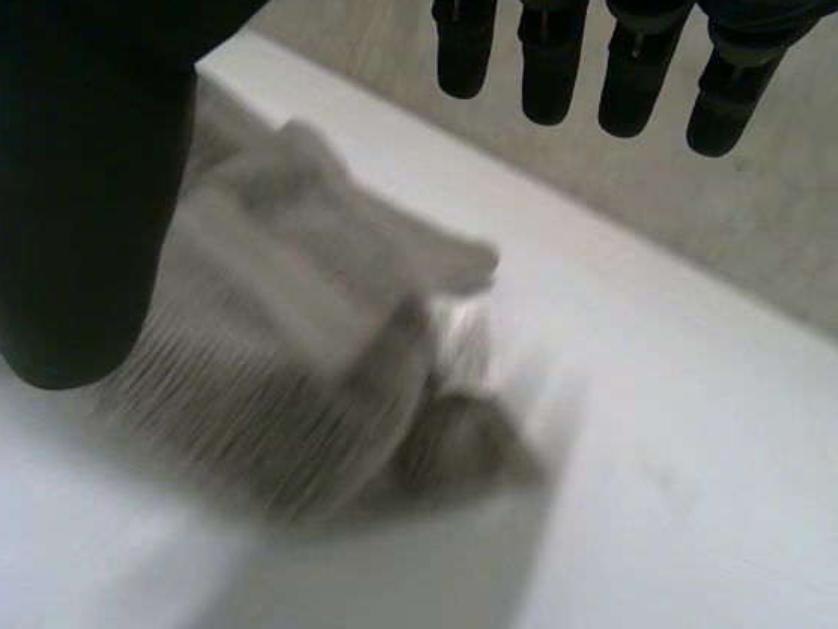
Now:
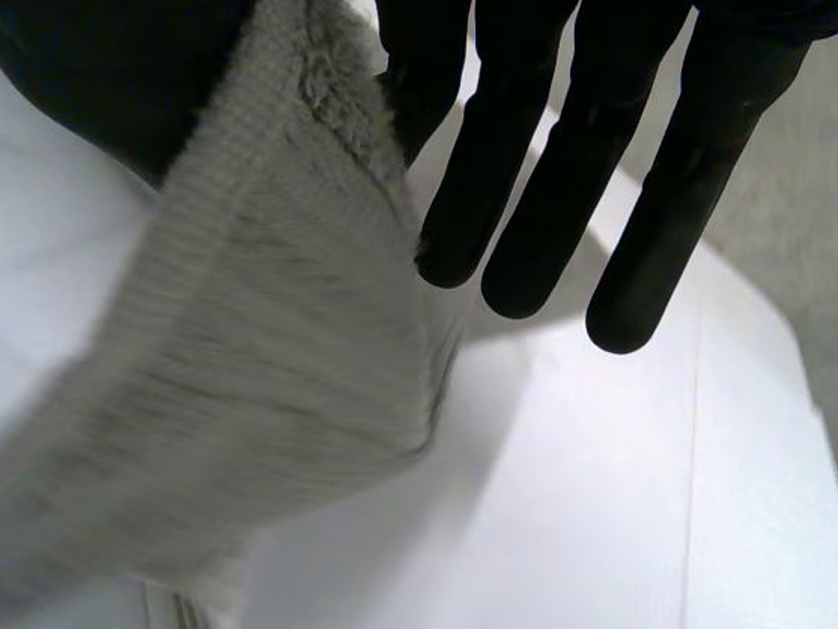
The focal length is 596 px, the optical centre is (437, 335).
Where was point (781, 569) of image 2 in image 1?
out of view
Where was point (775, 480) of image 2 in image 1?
out of view
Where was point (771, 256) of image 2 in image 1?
out of view
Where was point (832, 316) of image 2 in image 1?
out of view
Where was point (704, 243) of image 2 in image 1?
[786, 316]
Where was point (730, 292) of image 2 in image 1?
[828, 364]
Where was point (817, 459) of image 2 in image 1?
out of view
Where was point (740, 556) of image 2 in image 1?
out of view
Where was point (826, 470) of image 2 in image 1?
out of view
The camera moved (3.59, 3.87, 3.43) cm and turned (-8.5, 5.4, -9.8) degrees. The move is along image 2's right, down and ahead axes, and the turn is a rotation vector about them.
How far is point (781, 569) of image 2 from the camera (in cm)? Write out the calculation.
Same point in image 1: out of view, so can't triangulate
Depth by eye ≈ 27.5 cm
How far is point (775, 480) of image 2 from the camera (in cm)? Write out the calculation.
Same point in image 1: out of view, so can't triangulate
Depth by eye ≈ 32.9 cm
